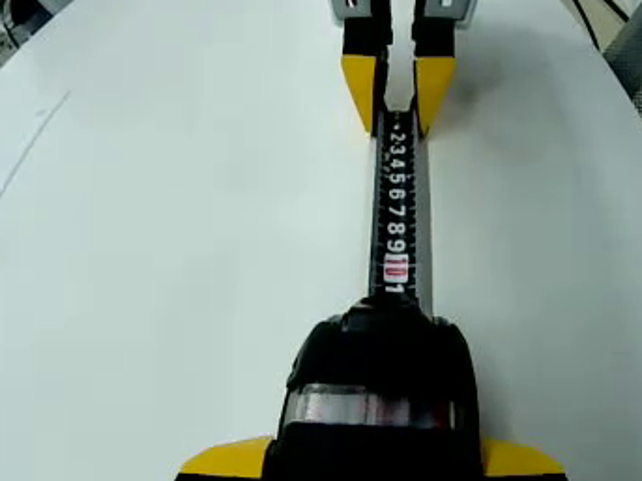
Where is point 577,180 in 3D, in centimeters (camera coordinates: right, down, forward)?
(14.3, -3.6, 18.9)

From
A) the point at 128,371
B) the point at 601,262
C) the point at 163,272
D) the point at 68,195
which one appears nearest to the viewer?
the point at 601,262

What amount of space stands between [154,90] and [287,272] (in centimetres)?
25.5

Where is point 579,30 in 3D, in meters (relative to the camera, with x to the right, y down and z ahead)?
(0.231, -0.204, 0.275)

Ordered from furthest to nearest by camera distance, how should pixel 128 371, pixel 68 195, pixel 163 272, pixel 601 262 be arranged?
1. pixel 68 195
2. pixel 163 272
3. pixel 128 371
4. pixel 601 262

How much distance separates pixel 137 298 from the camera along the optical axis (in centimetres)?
20.6

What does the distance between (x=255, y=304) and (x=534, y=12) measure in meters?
0.369

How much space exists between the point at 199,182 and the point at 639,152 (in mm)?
286

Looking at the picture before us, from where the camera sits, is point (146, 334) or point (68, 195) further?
point (68, 195)

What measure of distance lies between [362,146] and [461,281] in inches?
4.05

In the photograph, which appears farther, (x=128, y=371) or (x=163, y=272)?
(x=163, y=272)

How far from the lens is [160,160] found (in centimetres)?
26.9

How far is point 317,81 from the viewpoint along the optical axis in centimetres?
28.0

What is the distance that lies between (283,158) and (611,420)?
225mm

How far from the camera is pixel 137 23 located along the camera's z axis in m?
0.490

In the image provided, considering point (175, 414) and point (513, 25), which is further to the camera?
point (513, 25)

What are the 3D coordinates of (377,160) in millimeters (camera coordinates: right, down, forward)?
(30, -45, 215)

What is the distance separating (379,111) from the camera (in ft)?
0.745

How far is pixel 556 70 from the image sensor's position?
246mm

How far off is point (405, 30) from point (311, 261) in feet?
0.761

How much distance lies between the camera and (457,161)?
8.32 inches

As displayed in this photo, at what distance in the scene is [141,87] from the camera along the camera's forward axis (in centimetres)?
34.8

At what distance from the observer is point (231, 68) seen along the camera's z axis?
322 mm
